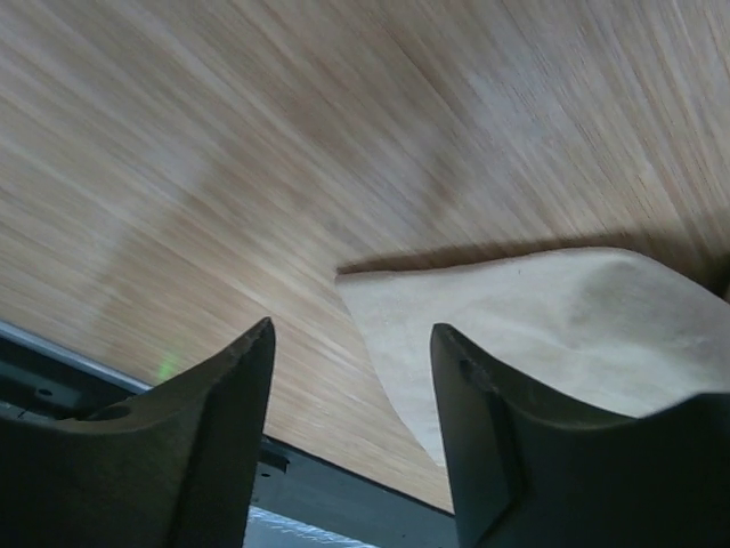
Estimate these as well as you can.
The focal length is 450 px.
### left shift needed to align gripper with the cloth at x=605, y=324? (Y/N)
N

### What is the projected distance from the fingertips to the cloth along the approach direction?
Roughly 0.8 inches

